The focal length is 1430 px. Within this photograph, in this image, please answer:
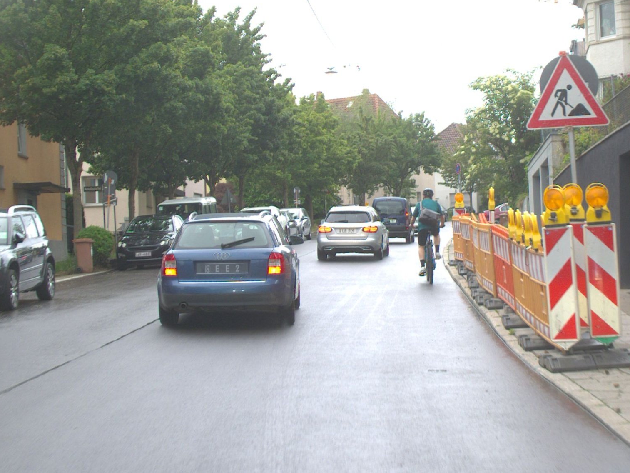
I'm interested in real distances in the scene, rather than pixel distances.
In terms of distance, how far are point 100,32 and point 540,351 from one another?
26.2 m

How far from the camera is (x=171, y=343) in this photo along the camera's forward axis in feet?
52.3

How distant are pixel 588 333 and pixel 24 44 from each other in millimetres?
28205

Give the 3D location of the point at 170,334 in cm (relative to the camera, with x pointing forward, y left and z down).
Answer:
(1696, 172, 115)

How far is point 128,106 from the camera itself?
38.9 meters

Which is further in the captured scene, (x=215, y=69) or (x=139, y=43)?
(x=215, y=69)

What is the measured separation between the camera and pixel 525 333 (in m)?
16.5

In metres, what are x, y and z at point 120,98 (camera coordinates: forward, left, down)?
(37.47, 5.12, -3.61)

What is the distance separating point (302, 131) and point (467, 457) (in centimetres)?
6064

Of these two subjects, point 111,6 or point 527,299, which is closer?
point 527,299

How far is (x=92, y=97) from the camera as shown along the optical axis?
3785 cm

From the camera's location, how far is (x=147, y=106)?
40328mm

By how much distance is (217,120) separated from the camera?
163 feet

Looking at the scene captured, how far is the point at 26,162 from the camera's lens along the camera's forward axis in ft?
149

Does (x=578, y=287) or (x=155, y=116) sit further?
(x=155, y=116)

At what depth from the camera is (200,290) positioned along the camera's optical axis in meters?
17.0

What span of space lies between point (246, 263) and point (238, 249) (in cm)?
21

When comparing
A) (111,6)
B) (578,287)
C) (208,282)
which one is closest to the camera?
(578,287)

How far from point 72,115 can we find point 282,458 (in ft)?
107

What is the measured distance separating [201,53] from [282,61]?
21131 millimetres

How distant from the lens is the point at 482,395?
11.5m

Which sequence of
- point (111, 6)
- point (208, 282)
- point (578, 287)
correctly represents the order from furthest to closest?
1. point (111, 6)
2. point (208, 282)
3. point (578, 287)

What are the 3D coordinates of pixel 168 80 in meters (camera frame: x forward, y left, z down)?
(39.85, 4.11, -4.32)
